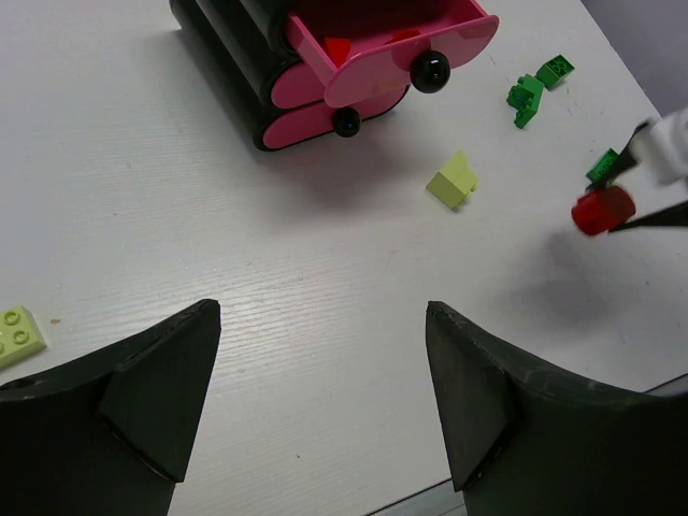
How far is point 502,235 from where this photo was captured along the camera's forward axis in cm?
47.7

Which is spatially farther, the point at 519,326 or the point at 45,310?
the point at 519,326

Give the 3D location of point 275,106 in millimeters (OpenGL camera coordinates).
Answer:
(-53, 137, -371)

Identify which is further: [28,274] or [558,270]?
[558,270]

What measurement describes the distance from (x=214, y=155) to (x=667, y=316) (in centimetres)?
54.6

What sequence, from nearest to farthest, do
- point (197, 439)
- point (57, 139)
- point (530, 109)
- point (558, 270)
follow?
point (197, 439) → point (57, 139) → point (558, 270) → point (530, 109)

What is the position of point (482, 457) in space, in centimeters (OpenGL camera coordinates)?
(3.1, -4.1, -8.9)

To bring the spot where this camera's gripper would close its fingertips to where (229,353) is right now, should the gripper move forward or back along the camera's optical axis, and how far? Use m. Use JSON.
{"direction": "forward", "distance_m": 0.201}

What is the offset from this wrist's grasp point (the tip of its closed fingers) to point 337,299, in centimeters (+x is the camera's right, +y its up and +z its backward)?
(0.6, -1.8, -24.4)

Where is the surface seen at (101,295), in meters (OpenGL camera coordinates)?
(-0.191, -0.027, -0.341)

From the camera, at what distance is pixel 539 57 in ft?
2.086

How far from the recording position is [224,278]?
373mm

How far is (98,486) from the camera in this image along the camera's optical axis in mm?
77

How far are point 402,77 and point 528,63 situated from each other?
0.403m

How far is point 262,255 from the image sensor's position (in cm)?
39.2

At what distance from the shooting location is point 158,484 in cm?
10.0

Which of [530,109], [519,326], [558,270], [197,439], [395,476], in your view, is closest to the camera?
[197,439]

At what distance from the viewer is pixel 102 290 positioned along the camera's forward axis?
0.343m

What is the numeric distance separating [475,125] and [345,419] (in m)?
0.397

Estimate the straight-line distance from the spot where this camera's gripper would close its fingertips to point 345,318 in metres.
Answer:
0.242

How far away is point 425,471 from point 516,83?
527 millimetres

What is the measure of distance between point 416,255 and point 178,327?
34.7 centimetres

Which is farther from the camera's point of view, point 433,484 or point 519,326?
point 519,326

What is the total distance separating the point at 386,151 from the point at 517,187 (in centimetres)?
17.2

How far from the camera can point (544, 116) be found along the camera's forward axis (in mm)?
582

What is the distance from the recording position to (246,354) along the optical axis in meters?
0.353

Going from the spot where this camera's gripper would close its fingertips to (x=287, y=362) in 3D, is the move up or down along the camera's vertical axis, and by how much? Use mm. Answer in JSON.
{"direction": "down", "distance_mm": 69}
